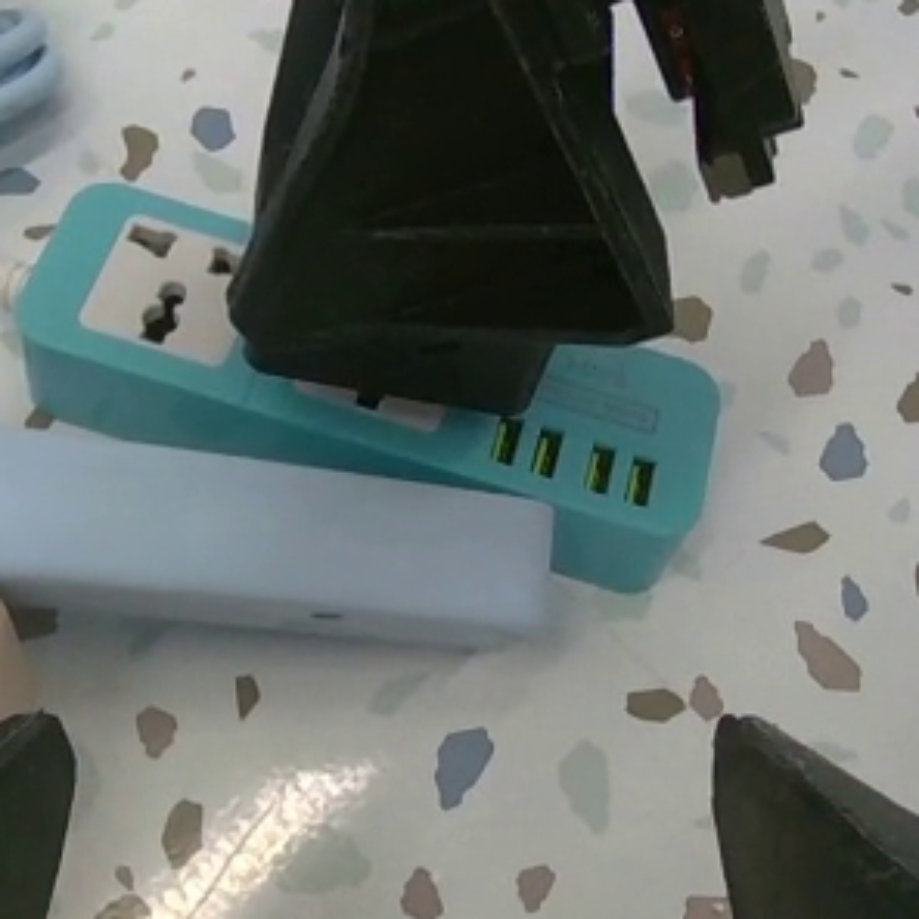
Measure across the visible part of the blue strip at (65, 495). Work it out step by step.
Actual size ≈ 3.2 cm
Endpoints: (53, 607), (73, 434)
Apparent size = √((73 − 53)² + (607 − 434)²) = 174 px
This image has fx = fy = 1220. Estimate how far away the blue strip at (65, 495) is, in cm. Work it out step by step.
Distance = focal length × actual size / apparent size = 1220 × 3.2 / 174 = 22.4 cm
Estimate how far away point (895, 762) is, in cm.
28.3
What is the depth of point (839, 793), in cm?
11.2
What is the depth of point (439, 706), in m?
0.271
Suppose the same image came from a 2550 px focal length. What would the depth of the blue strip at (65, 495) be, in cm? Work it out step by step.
Distance = focal length × actual size / apparent size = 2550 × 3.2 / 174 = 46.9 cm
